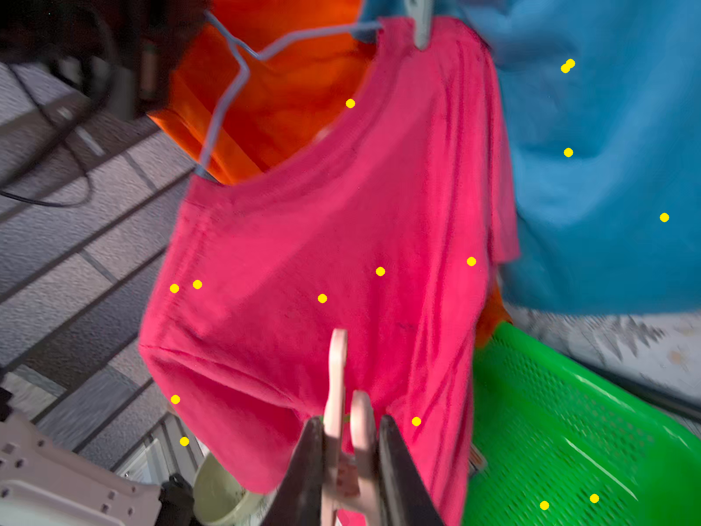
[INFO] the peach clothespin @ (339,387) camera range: 86mm
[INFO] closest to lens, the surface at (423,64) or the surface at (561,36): the surface at (561,36)
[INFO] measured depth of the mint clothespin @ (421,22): 236mm
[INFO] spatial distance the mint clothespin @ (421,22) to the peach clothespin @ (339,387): 267mm
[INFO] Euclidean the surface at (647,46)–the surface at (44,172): 709mm
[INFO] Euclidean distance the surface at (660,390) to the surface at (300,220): 456mm
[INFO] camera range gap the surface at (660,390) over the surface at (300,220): 121mm
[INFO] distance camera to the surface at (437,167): 265mm
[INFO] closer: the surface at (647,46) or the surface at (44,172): the surface at (647,46)
